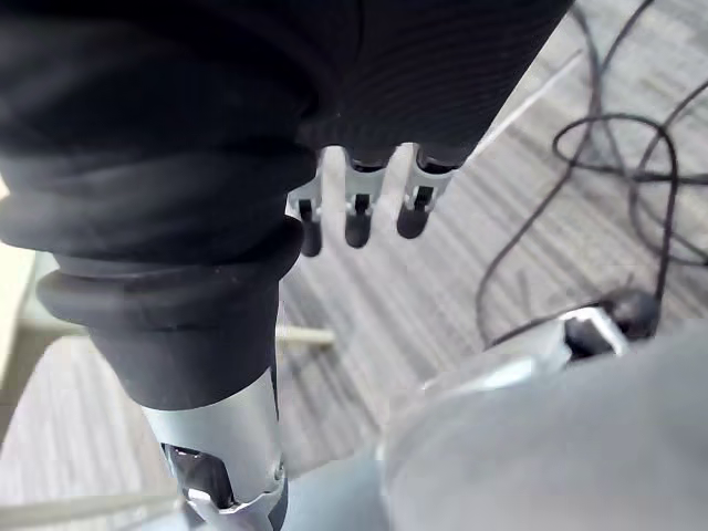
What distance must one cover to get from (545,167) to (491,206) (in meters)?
0.080

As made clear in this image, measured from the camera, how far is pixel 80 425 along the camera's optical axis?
1030mm

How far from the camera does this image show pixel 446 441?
0.116 meters

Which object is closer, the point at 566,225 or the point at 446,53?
the point at 446,53

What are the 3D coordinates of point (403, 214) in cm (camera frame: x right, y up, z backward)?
(3.2, 3.5, -18.3)

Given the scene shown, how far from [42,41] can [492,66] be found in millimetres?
73

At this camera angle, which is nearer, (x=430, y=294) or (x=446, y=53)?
(x=446, y=53)

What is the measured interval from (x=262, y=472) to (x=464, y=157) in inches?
4.62

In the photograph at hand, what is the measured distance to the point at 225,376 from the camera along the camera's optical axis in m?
0.065

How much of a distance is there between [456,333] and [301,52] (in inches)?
18.84

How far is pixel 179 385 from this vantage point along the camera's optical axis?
0.206 feet

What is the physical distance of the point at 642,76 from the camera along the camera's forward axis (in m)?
0.400

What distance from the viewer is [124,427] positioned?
3.013 ft

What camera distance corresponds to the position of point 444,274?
500 millimetres

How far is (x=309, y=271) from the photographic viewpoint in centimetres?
65.0

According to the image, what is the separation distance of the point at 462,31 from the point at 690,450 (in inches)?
4.42

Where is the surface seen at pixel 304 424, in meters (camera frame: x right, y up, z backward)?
(-0.071, -0.268, -0.613)

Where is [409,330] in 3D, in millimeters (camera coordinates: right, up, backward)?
(102, -82, -520)

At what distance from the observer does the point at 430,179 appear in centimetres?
14.2

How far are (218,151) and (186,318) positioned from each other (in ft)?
0.088

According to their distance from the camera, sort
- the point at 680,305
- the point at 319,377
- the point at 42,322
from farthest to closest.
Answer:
1. the point at 319,377
2. the point at 680,305
3. the point at 42,322

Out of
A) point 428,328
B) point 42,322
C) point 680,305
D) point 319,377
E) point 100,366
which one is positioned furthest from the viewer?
point 100,366

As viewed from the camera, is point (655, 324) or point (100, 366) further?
point (100, 366)
